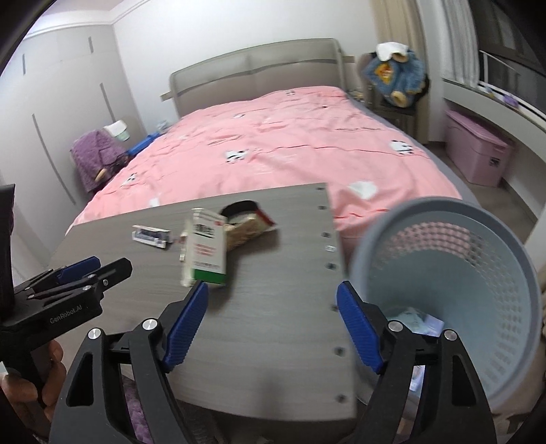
1. Which one is more in the foreground, the surface at 226,389 or the surface at 404,291? Answer in a sentence.
The nearer to the camera, of the surface at 226,389 and the surface at 404,291, is the surface at 226,389.
2. Which one is more in the foreground, the surface at 316,271 or the surface at 256,176? Answer in a sentence.
The nearer to the camera, of the surface at 316,271 and the surface at 256,176, is the surface at 316,271.
3. Which one is more in the foreground, the surface at 138,316 or the surface at 269,92? Answer in a sentence.
The nearer to the camera, of the surface at 138,316 and the surface at 269,92, is the surface at 138,316.
4. If I'm looking through this camera, how far away is the surface at 303,239? Answer in a sentence.
In this image, the depth of the surface at 303,239 is roughly 24.8cm.
5. How far do you reckon the surface at 269,92 is from the surface at 256,176? Answer in a sentence.
The straight-line distance between the surface at 269,92 and the surface at 256,176 is 182.5cm.
